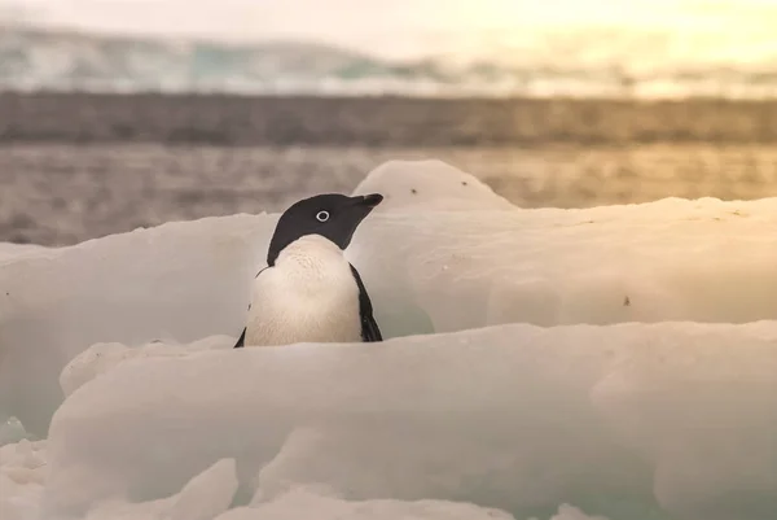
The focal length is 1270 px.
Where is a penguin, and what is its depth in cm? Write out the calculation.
Position in the image: (312, 278)
Opposite edges: (289, 344), (339, 195)
Size in pixels = √((339 - 289)² + (344 - 195)²) = 157 px
Actual size ≈ 26.0 cm
Distance = focal length · actual size / size in pixels = 1270 · 26.0 / 157 = 210.3 cm
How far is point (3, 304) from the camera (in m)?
2.417
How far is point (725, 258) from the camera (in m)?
2.106
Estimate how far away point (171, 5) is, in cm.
294.8
